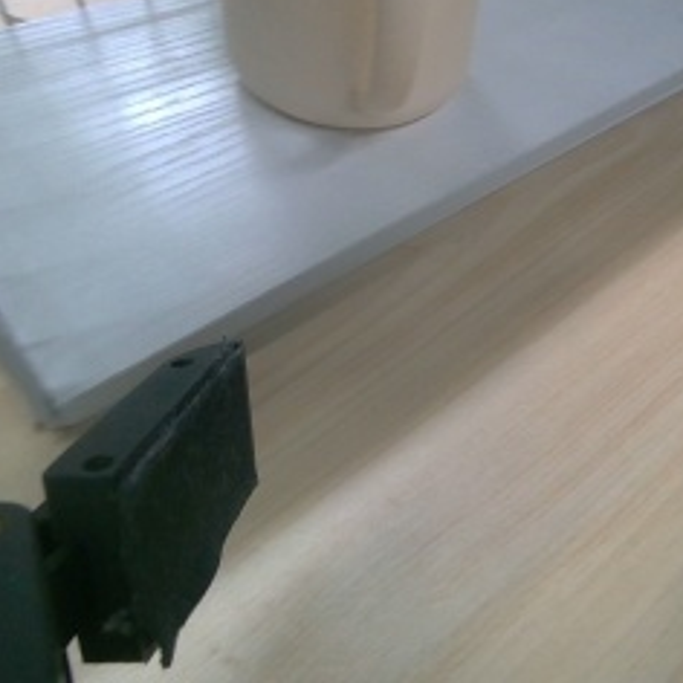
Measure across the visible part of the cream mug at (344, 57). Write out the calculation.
Real span ~ 7.6 cm
Edges: (232, 57), (467, 57)
Span in the image = 467 - 232 = 235 px
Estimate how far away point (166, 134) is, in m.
0.197
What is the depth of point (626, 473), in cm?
16.5
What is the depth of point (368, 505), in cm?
15.1
